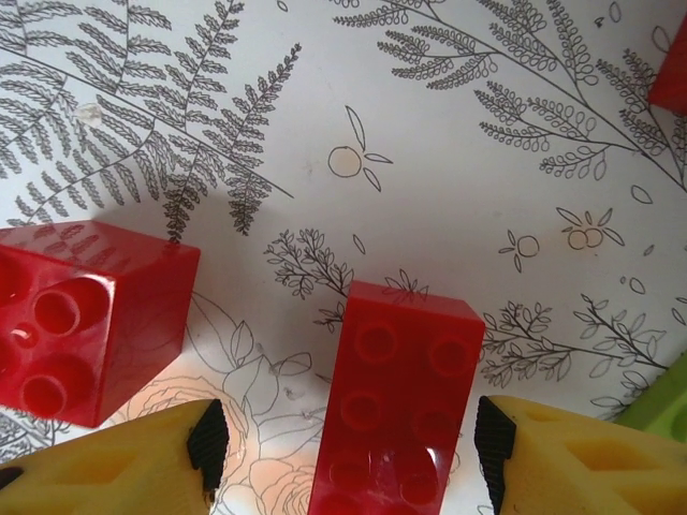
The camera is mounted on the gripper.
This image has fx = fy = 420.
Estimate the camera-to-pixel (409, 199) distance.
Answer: 108 millimetres.
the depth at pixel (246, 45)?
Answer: 104 millimetres.
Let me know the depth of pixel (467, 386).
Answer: 90 millimetres.
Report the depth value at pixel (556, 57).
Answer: 102 millimetres.
